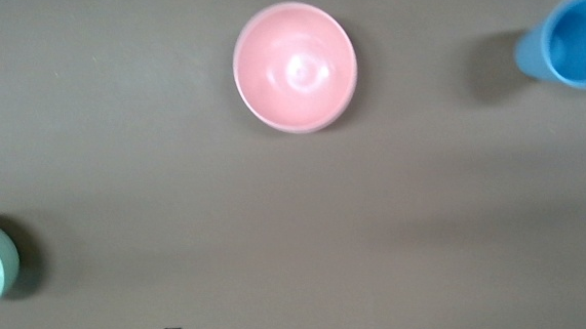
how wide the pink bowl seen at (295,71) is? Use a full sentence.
Side to side, the width of the pink bowl seen at (295,71) is about 0.140 m.
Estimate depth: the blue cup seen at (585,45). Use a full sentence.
Relative to the camera, the blue cup seen at (585,45) sits at a depth of 0.425 m.
